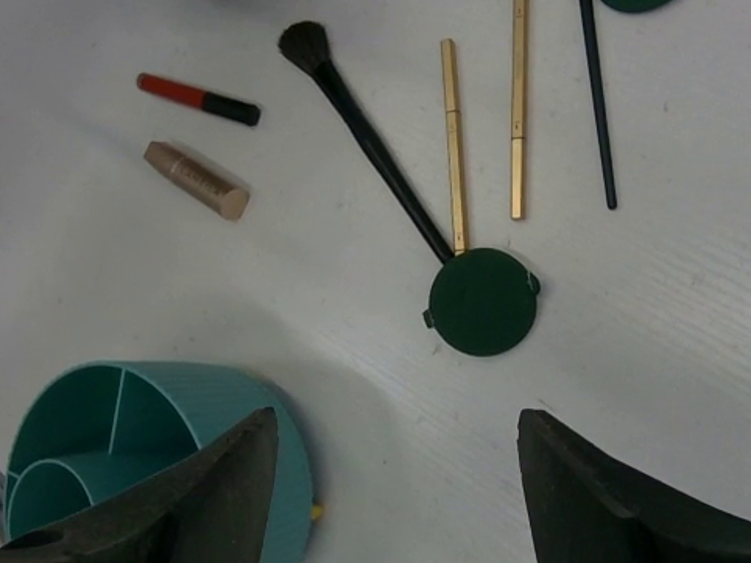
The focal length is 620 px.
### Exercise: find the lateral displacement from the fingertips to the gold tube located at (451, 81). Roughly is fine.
About 29 mm right, I think.

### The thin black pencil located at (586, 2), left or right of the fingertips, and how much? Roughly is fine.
Approximately 93 mm right.

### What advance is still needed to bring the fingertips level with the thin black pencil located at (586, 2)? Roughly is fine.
Around 228 mm forward.

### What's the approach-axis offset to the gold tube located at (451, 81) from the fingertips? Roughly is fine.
The gold tube located at (451, 81): 226 mm.

